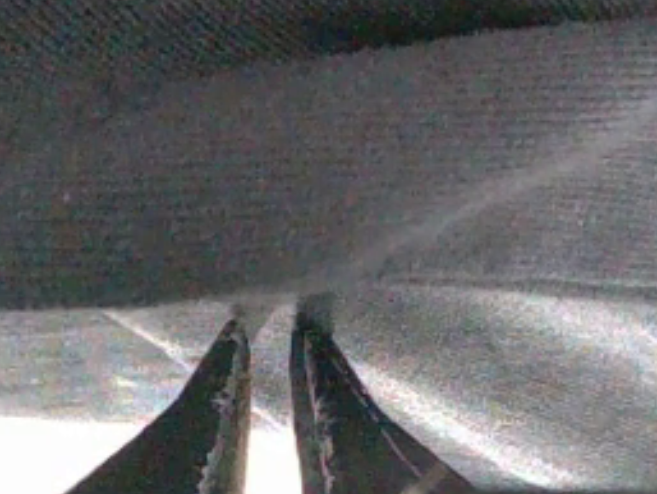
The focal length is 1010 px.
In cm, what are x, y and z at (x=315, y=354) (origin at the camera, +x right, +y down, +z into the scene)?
(-0.2, 1.3, 12.1)

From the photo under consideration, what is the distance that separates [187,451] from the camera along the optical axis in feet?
0.31

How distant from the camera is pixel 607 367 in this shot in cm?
11.1

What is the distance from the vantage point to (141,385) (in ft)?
0.43

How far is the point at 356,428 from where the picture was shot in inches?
4.01

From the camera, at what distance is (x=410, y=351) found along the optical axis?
0.376 ft

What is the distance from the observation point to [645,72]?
0.06 m

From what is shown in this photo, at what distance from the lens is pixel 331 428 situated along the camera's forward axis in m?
0.10

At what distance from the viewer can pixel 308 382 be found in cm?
11.6

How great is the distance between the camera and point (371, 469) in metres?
0.09
